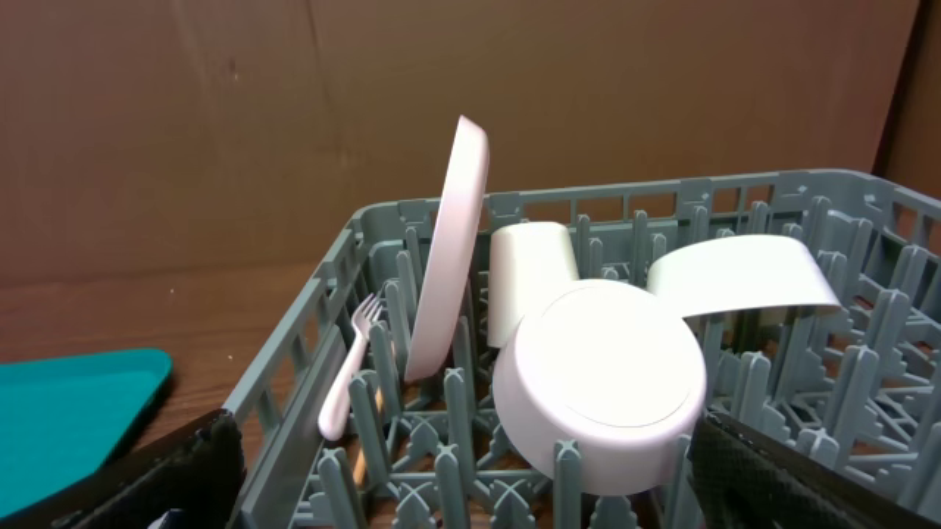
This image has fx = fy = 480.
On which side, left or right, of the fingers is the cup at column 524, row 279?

It's right for the cup at column 524, row 279.

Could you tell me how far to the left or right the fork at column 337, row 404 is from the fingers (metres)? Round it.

0.09 metres to the left to line up with the fork at column 337, row 404.

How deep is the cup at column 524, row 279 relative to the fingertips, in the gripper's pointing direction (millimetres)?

Around 215 millimetres to go.

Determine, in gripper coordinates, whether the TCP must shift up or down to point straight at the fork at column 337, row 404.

In the tool frame, the vertical direction toward the fork at column 337, row 404 is down.

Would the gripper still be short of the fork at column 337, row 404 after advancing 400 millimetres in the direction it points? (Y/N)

N

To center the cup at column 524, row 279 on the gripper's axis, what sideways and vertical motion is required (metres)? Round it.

In the gripper frame, pointing the fingers straight at the cup at column 524, row 279 calls for a shift of 0.04 metres to the right and 0.07 metres down.

